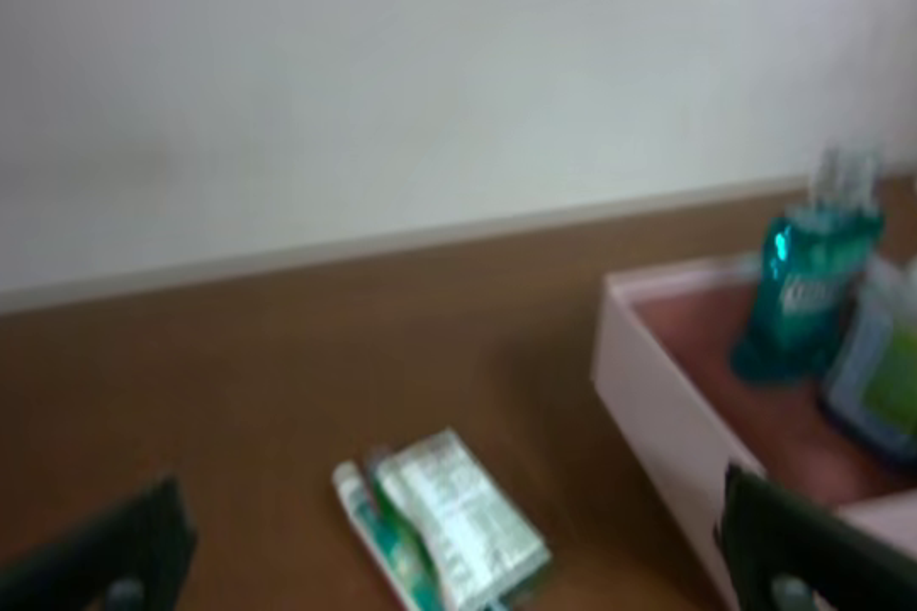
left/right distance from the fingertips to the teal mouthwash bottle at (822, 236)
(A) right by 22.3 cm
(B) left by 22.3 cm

A

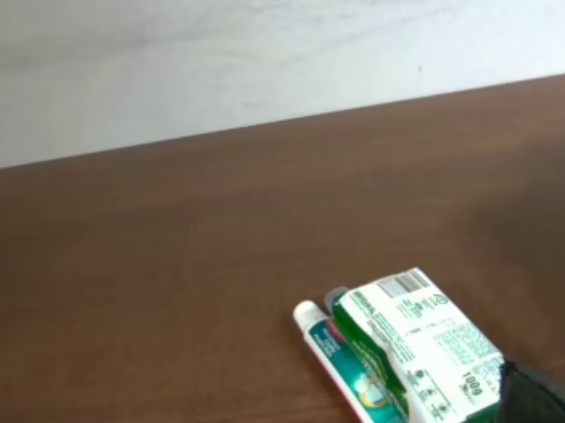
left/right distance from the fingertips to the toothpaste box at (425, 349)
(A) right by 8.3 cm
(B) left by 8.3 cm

A

